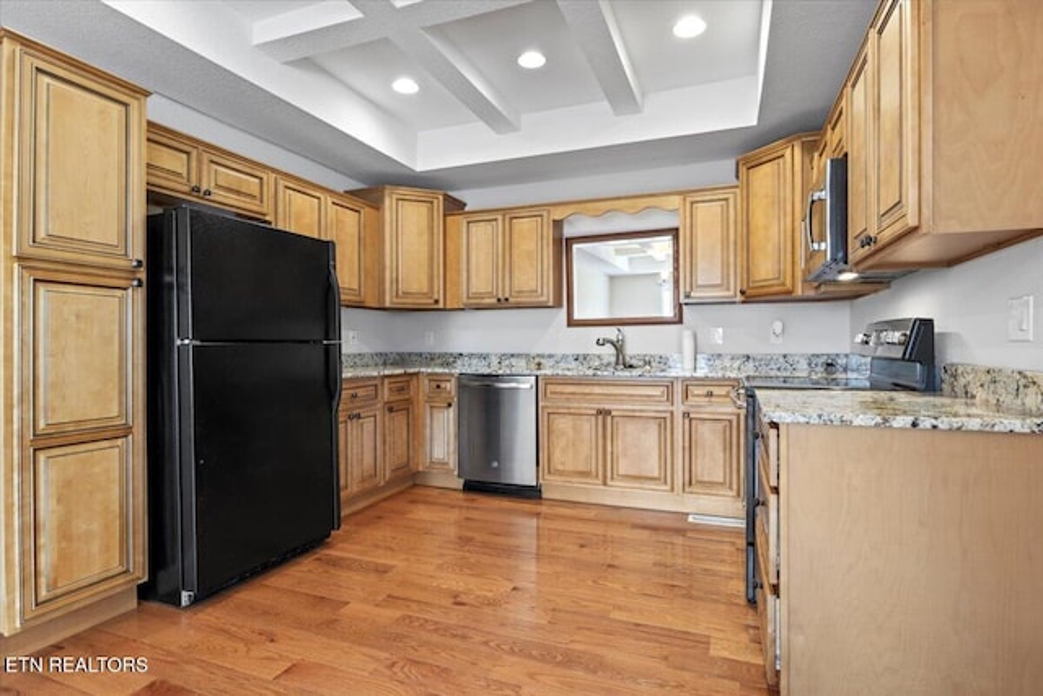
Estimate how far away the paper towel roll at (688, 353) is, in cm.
384.4
